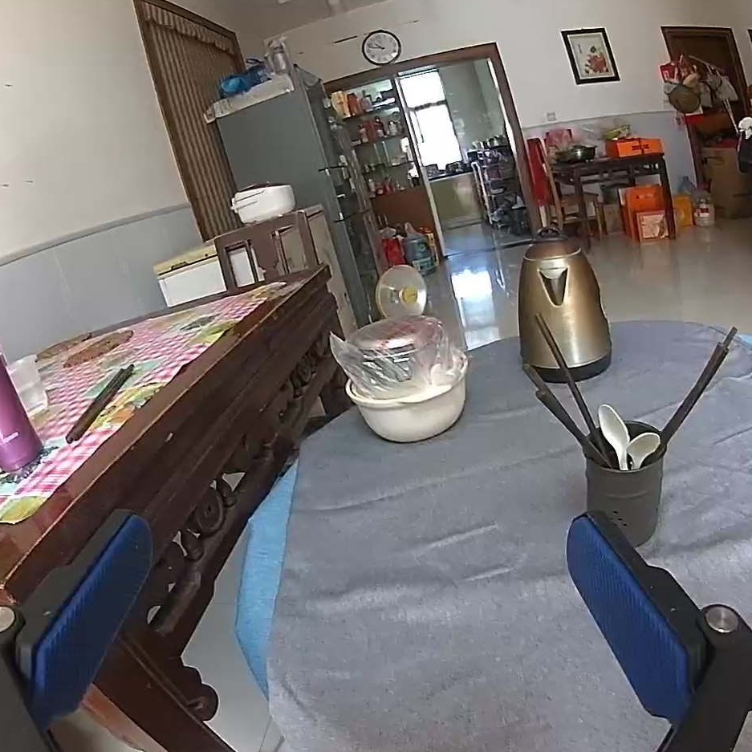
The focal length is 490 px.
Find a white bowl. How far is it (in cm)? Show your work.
Pixel: (416, 417)
Edges: (360, 412), (462, 408)
Apparent size = sqrt((462 - 360)^2 + (412 - 408)^2) = 102 px
Real size: about 14.6 cm
Depth = focal length * real size / apparent size = 490 * 14.6 / 102 = 70.1 cm
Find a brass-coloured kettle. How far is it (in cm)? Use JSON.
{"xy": [558, 287], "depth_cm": 67.9}
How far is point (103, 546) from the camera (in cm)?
9.2
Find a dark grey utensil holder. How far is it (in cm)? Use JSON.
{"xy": [626, 497], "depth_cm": 37.7}
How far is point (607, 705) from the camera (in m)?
0.27
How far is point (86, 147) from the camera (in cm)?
170.7
